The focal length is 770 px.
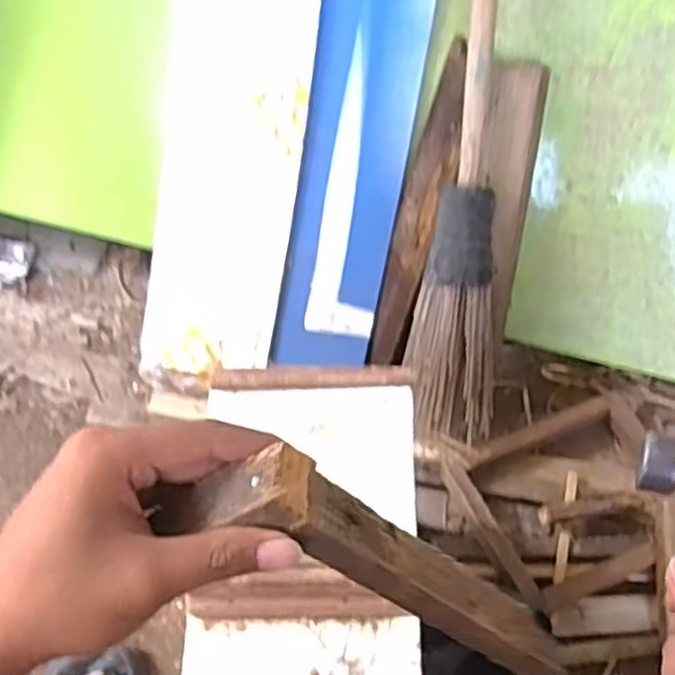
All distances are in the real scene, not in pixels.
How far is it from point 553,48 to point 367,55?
199 millimetres

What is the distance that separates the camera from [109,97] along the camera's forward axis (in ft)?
3.594

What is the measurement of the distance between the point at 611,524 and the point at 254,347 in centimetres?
49.0

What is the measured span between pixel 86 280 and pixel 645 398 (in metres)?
0.785

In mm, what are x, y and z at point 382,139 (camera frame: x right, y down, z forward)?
(52, -217, 929)

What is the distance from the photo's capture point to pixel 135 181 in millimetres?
1117

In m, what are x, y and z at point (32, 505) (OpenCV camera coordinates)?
(-0.119, 0.067, 0.291)

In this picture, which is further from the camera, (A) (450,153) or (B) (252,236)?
(B) (252,236)

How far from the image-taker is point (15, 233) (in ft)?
3.851

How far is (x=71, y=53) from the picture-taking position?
3.560 ft

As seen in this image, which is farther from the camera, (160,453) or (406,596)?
(406,596)

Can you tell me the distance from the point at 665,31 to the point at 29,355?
0.860 meters

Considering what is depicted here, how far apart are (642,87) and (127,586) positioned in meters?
0.770

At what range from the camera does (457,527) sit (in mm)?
897

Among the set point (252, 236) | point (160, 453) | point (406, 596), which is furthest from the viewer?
point (252, 236)

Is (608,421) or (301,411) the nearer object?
(301,411)

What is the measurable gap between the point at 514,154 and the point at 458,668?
0.540m

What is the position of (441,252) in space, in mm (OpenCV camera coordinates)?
(114, -84, 860)

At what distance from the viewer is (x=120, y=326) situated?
109.2cm

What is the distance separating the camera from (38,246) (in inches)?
46.10

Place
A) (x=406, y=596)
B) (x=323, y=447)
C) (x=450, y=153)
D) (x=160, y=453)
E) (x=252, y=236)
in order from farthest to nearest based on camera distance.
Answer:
(x=252, y=236), (x=450, y=153), (x=323, y=447), (x=406, y=596), (x=160, y=453)

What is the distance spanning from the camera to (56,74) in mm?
1096

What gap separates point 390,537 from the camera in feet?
1.098
